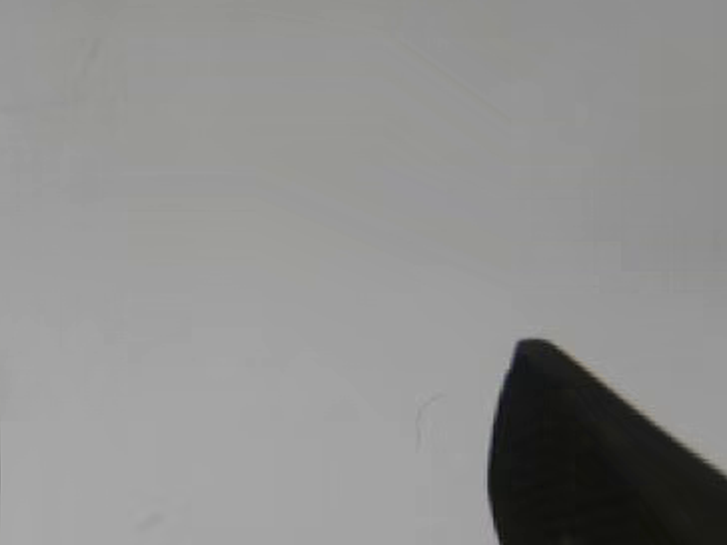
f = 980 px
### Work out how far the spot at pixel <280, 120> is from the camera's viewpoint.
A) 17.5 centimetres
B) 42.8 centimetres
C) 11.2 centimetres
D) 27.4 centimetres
B) 42.8 centimetres

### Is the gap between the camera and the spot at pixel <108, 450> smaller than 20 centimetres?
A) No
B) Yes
A) No

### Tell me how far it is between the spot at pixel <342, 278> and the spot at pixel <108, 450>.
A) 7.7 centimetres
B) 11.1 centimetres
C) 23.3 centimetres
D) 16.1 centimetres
B) 11.1 centimetres

